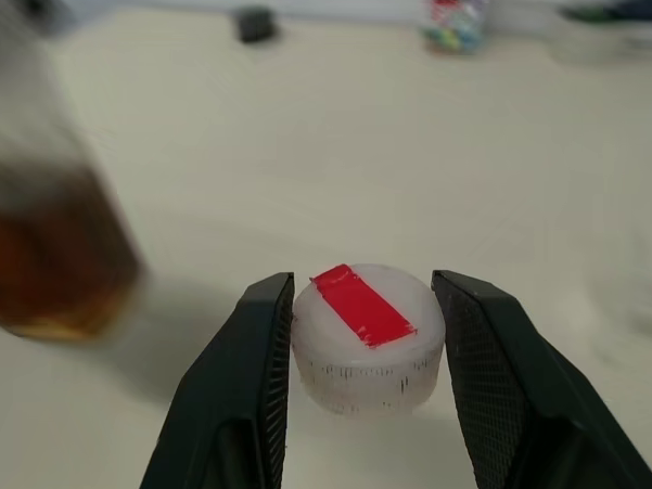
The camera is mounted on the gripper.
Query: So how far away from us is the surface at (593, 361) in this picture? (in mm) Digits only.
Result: 236
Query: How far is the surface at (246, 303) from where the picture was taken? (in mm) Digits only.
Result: 79
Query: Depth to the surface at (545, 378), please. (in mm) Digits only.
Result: 62
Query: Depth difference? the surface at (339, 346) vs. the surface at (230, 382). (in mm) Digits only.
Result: 22
